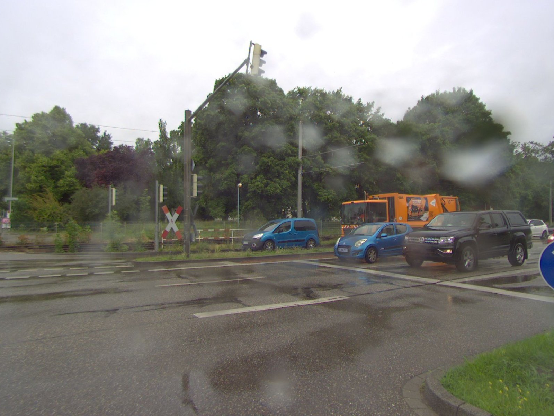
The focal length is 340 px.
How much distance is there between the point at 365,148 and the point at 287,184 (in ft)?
50.1

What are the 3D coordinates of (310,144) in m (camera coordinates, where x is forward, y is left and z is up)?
(38.01, -3.65, 6.75)

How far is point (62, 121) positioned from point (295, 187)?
113ft

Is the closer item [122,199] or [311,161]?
[122,199]

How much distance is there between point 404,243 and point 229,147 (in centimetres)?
2759

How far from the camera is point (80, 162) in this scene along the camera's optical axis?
37.0 meters

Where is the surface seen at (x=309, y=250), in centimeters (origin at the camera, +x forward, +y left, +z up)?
(1597, -149, -190)

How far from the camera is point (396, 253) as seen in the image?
423 inches

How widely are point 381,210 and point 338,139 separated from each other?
1923 cm

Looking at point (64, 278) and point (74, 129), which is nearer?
point (64, 278)

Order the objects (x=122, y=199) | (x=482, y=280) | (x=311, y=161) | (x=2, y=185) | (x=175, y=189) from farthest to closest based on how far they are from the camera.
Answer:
(x=2, y=185), (x=311, y=161), (x=175, y=189), (x=122, y=199), (x=482, y=280)

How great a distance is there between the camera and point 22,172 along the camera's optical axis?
137 feet

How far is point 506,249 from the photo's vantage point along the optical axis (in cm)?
392

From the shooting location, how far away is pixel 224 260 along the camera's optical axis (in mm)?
12519

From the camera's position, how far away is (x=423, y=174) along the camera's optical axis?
1932 inches

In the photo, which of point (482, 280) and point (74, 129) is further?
point (74, 129)

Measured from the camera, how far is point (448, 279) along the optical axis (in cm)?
831

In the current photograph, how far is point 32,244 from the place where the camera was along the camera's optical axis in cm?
1794

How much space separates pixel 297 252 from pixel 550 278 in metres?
11.9

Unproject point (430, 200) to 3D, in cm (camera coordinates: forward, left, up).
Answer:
(2367, -1041, 51)

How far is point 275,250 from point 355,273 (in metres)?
4.07

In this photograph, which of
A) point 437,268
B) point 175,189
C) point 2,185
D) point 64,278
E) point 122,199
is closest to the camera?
point 437,268

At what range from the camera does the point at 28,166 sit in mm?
41769
